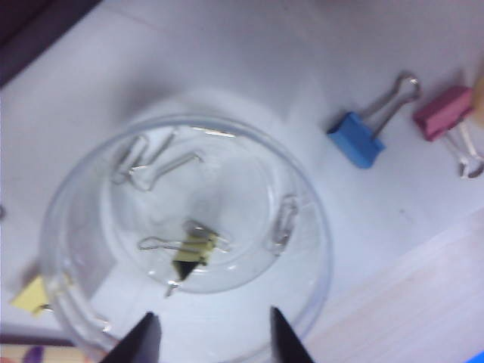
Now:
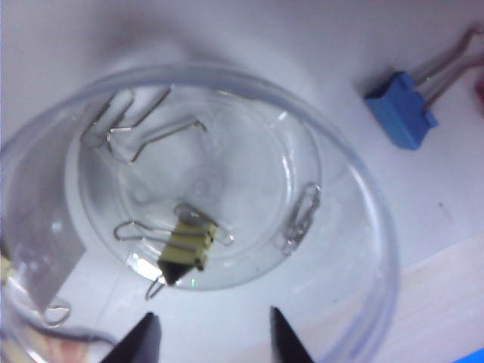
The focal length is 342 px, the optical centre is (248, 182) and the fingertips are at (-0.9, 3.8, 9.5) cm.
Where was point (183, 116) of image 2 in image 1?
[185, 153]
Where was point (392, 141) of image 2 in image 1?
[351, 162]
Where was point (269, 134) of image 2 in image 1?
[252, 161]
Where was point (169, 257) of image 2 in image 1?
[179, 257]
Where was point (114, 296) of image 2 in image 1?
[139, 297]
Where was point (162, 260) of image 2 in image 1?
[175, 260]
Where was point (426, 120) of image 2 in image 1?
[375, 146]
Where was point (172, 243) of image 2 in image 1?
[182, 248]
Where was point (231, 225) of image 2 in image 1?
[229, 234]
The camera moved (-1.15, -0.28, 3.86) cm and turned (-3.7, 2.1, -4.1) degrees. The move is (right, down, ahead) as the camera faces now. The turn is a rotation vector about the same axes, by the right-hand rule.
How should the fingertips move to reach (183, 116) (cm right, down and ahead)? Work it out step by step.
In image 1: (185, 153)
Lens distortion: small
Without the rotation = (185, 153) rotated by (3.7, -2.1, 4.1) degrees = (174, 125)
Parallax in x = 174 − 183 = -9 px, too small to triangulate
Estimated depth ≈ 13.1 cm
Right of the camera = (x − centre x) × depth ÷ focal length = (183 − 248) × 13.1 ÷ 342 = -2.5 cm
Down from the camera = (y − centre y) × depth ÷ focal length = (116 − 182) × 13.1 ÷ 342 = -2.5 cm
Offset = (right, down, depth) − fingertips = (-2.5, -2.5, 13.1) − (-0.9, 3.8, 9.5) = (-1.6, -6.3, 3.6) cm
Between the fingers? no
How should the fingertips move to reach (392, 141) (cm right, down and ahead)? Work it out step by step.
In image 1: (351, 162)
Lens distortion: small
Without the rotation = (351, 162) rotated by (3.7, -2.1, 4.1) degrees = (340, 147)
Parallax in x = 340 − 392 = -52 px
Pixels from centre = 340 − 248 = 92 px
Depth = (focal length × move right − pixels from centre × move ahead) ÷ parallax = (342 × (-1.15) − 92 × 3.86) ÷ (-52) = (-393.3 − 355.12) ÷ (-52) = -748.42 ÷ (-52) = 14.4 cm
Right of the camera = (x − centre x) × depth ÷ focal length = (392 − 248) × 14.4 ÷ 342 = 6.1 cm
Down from the camera = (y − centre y) × depth ÷ focal length = (141 − 182) × 14.4 ÷ 342 = -1.7 cm
Offset = (right, down, depth) − fingertips = (6.1, -1.7, 14.4) − (-0.9, 3.8, 9.5) = (7.0, -5.5, 4.9) cm
Between the fingers? no
